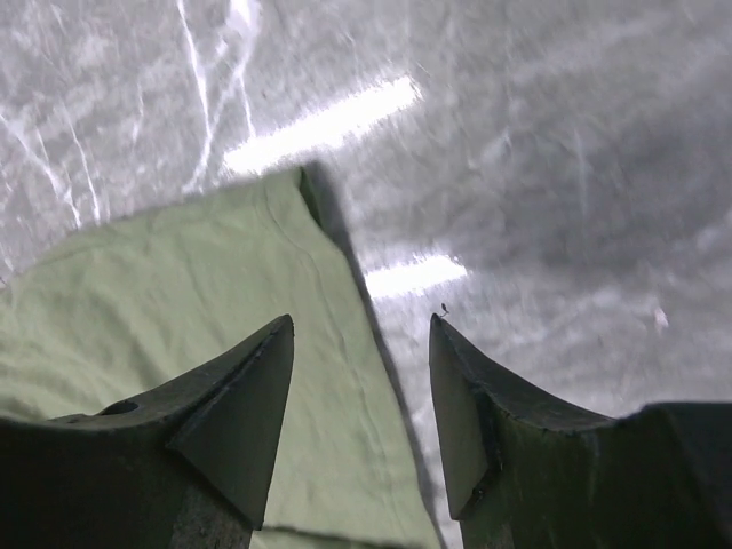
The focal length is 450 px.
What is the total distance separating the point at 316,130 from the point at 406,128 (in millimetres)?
36

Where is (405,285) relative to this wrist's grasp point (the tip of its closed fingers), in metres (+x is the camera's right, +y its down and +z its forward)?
(0.018, -0.013, 0.036)

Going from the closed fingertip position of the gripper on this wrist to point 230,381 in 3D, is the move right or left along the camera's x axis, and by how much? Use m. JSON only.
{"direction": "left", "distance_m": 0.024}

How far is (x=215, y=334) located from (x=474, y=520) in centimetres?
18.2

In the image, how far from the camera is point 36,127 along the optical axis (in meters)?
0.216

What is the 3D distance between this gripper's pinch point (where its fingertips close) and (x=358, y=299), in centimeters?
4.6

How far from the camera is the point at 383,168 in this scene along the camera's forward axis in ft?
0.553

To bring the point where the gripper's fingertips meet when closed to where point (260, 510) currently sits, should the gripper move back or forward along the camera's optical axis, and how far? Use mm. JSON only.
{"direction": "back", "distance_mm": 41}

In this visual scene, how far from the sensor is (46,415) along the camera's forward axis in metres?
0.322

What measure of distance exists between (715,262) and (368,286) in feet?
0.404

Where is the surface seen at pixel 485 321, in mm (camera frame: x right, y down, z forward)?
(44, 20, 180)

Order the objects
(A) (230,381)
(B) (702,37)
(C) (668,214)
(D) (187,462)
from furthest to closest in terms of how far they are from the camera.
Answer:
(C) (668,214), (B) (702,37), (A) (230,381), (D) (187,462)

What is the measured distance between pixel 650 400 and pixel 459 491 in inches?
4.61

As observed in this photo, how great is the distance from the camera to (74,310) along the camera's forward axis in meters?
0.260

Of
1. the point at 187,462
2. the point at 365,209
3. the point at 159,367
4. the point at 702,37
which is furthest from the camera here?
the point at 159,367

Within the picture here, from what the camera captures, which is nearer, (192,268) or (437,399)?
(437,399)

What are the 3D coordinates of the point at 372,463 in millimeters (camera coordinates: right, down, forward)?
(-1, 99, 232)

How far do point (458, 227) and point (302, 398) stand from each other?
12.3 centimetres

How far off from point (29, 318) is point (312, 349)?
7.72 inches

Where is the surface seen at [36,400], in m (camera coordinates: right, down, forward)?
(-0.243, 0.092, 0.318)

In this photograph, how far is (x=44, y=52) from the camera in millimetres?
197

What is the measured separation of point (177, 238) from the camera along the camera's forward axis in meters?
0.215

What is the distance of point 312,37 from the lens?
158mm

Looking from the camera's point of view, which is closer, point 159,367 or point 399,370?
point 399,370

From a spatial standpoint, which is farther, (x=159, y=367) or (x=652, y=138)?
(x=159, y=367)

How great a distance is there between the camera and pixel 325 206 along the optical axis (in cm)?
18.3

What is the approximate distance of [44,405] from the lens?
1.040 ft
